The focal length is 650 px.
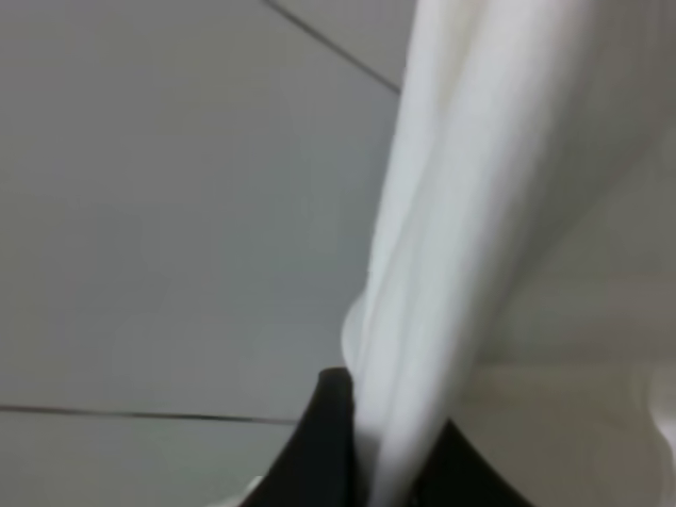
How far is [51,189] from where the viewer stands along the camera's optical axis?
55.4 centimetres

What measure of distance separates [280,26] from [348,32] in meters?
0.058

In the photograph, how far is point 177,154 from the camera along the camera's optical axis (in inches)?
22.29

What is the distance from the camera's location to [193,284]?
24.12 inches

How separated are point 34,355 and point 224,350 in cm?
17.7

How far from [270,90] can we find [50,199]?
21.1 centimetres

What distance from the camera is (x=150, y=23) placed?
0.520 metres

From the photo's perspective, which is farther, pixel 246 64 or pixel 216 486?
pixel 216 486

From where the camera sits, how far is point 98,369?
0.639 m

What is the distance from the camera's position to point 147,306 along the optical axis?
24.18 inches

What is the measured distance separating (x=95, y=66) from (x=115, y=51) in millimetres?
20

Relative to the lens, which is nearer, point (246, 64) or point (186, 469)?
point (246, 64)

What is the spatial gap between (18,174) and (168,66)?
15.4cm

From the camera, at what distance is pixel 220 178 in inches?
23.07

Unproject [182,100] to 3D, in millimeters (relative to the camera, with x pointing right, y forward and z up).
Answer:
(-131, 549, 129)

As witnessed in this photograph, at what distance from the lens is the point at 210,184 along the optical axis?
58.6cm

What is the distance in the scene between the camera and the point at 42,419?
64.4 centimetres

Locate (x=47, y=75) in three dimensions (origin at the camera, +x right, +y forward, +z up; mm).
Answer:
(-231, 518, 142)

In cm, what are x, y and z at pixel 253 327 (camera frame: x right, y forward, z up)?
(-8.5, 65.3, -7.5)
